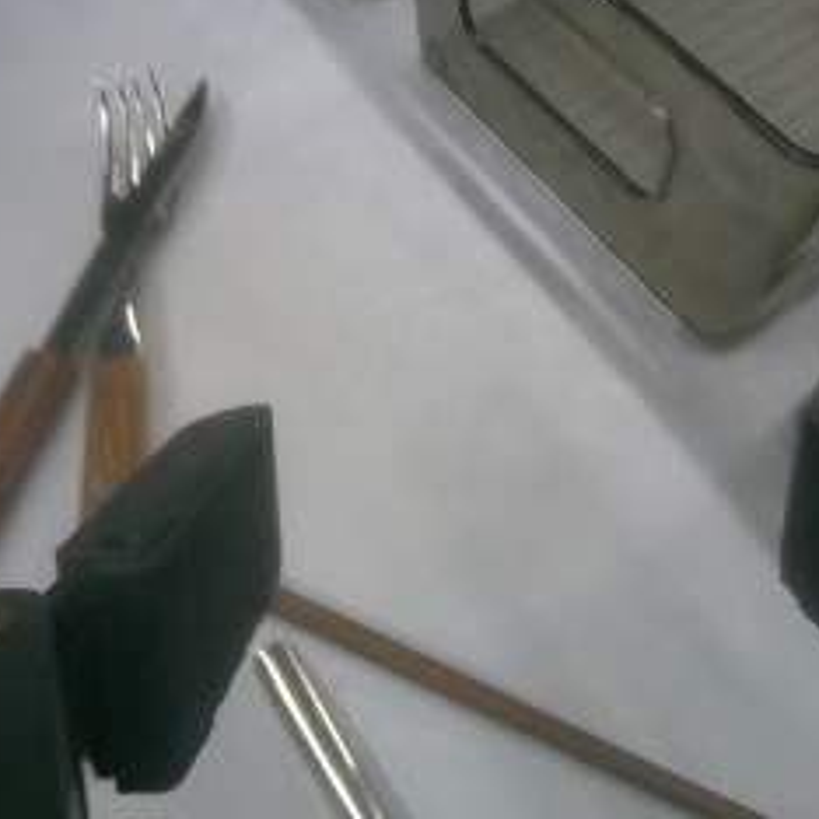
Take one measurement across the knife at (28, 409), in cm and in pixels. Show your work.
Actual span ≈ 1.4 cm
Edge pixels: (2, 394), (50, 423)
Apparent span = sqrt((50 - 2)^2 + (423 - 394)^2) = 56 px
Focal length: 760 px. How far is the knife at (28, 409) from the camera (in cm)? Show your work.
Depth = focal length * actual span / apparent span = 760 * 1.4 / 56 = 19.0 cm
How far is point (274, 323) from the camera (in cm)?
22.0
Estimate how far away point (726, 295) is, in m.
0.190
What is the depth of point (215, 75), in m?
0.262
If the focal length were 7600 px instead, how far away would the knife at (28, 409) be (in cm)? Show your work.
Depth = focal length * actual span / apparent span = 7600 * 1.4 / 56 = 190.0 cm
